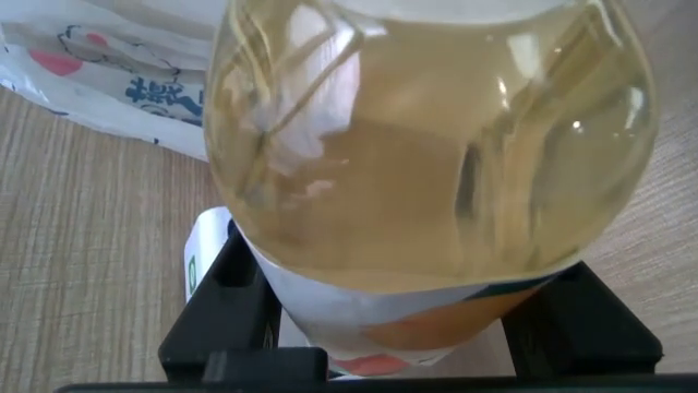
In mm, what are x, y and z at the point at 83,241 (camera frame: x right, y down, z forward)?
(-143, 26, 189)

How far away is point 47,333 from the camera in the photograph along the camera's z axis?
163 millimetres

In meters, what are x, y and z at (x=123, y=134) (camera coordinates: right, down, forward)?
(-0.144, -0.038, 0.227)

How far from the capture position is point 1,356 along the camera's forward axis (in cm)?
15.3

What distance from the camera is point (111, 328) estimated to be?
0.571 feet

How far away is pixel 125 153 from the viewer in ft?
0.740

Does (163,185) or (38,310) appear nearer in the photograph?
(38,310)

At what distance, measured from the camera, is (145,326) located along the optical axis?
0.180m

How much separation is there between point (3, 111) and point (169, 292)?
0.487ft

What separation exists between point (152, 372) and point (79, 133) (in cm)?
15.3

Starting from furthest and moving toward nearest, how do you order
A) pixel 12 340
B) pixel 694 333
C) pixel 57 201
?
1. pixel 694 333
2. pixel 57 201
3. pixel 12 340

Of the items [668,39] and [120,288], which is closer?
[120,288]

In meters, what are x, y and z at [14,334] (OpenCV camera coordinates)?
(-0.150, 0.064, 0.158)

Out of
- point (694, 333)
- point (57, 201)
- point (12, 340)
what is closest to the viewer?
point (12, 340)

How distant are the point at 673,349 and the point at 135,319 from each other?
370 mm

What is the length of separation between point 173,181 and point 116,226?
0.143ft

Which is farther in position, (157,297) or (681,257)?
(681,257)

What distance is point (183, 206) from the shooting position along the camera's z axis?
223 mm

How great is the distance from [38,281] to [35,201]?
0.151ft

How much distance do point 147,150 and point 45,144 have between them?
0.053m

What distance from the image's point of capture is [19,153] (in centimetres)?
20.0

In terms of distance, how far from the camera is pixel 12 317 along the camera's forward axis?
0.161 m

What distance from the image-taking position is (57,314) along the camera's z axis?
16.8cm
